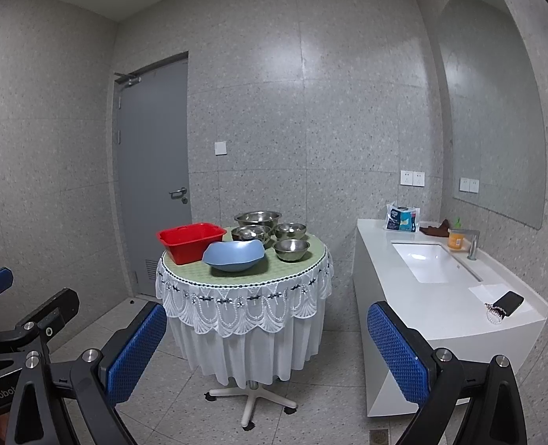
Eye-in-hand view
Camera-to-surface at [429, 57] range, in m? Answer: Its depth is about 1.13 m.
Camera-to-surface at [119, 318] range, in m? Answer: Its depth is about 1.72 m.
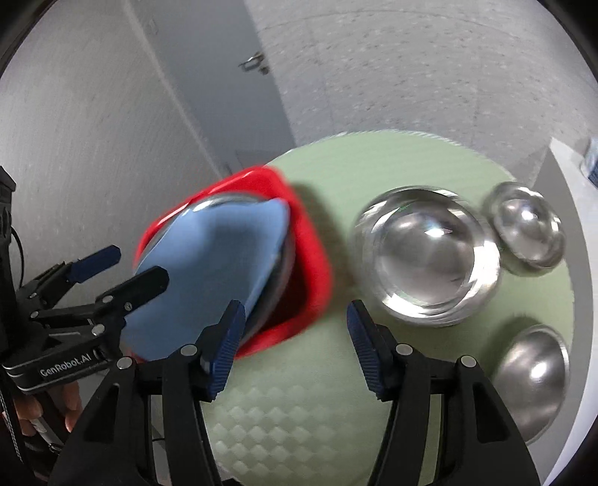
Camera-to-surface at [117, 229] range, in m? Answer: Its depth is about 1.24 m.
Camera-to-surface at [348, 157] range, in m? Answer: Its depth is about 0.37 m.
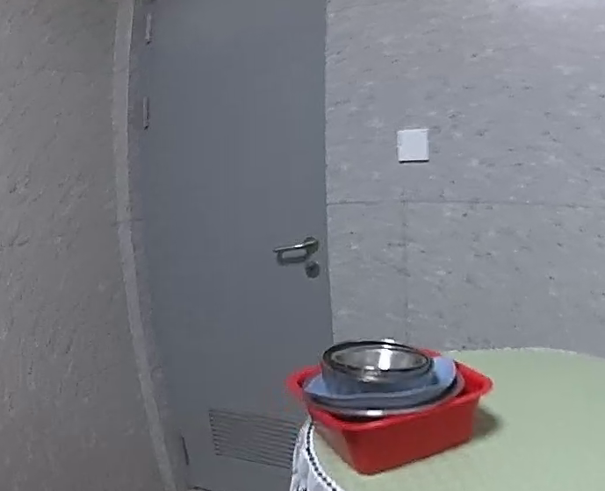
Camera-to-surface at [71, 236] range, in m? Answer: Its depth is about 1.90 m.
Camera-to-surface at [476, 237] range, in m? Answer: Its depth is about 1.40 m.
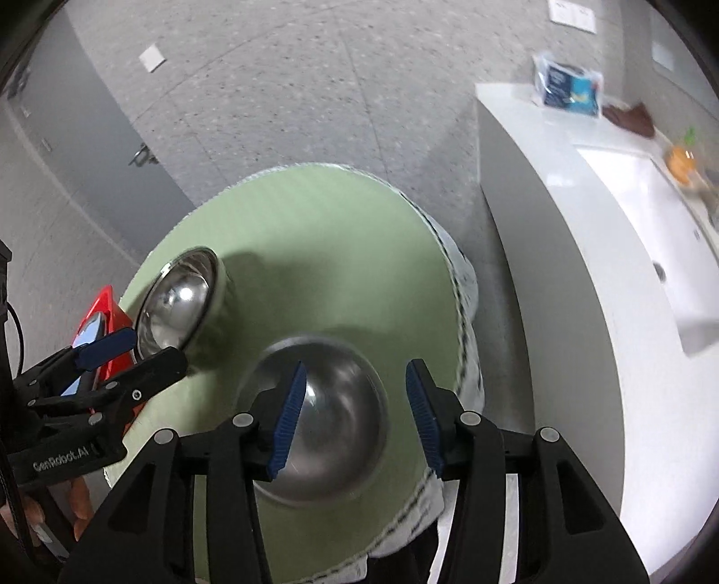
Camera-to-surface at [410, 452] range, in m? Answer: Its depth is about 0.17 m.
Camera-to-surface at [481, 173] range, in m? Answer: Its depth is about 0.81 m.
